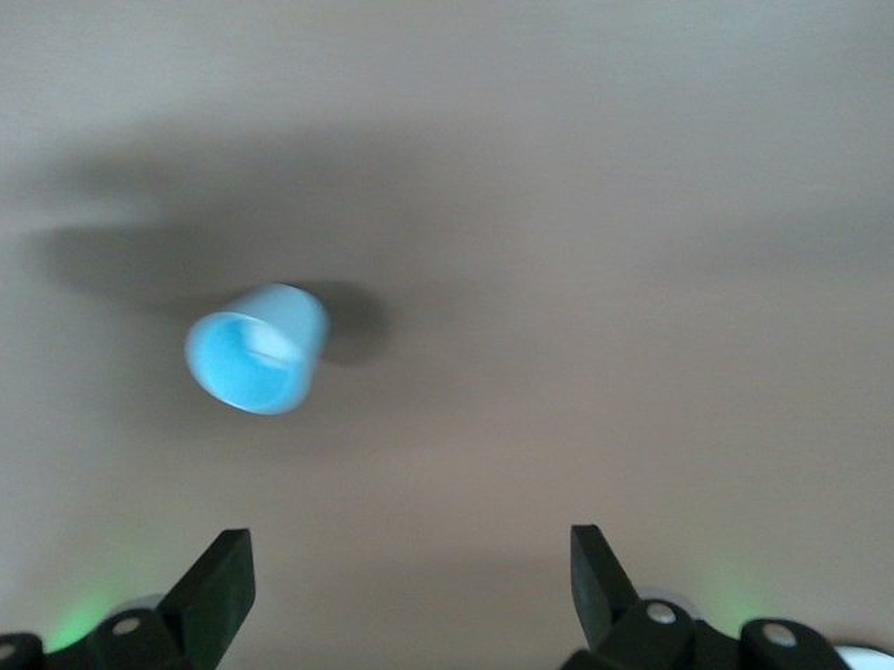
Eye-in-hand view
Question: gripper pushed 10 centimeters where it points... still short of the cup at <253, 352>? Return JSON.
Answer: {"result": true}

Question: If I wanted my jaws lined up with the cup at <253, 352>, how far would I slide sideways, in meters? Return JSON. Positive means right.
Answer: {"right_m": -0.131}

